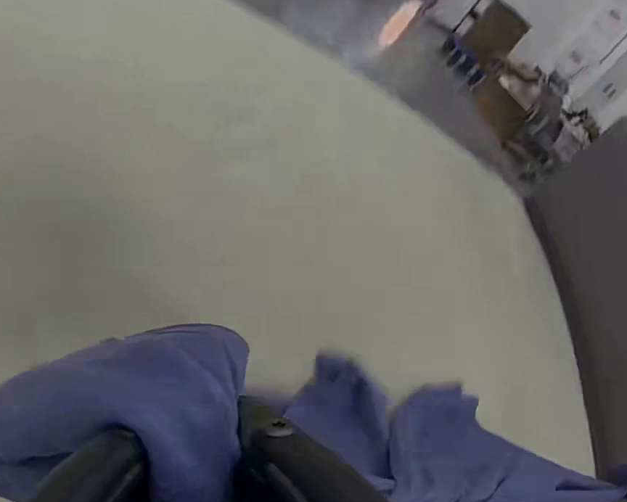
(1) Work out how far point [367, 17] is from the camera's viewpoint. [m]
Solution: I'd estimate 3.702 metres.
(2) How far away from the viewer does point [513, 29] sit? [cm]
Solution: 445.5 centimetres, roughly.
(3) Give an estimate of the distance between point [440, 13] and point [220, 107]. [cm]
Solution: 722.0 centimetres or so.
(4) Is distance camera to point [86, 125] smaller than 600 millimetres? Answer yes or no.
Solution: yes
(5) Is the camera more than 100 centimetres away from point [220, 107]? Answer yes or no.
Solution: no
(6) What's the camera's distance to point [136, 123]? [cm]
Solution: It's 46.1 centimetres away.
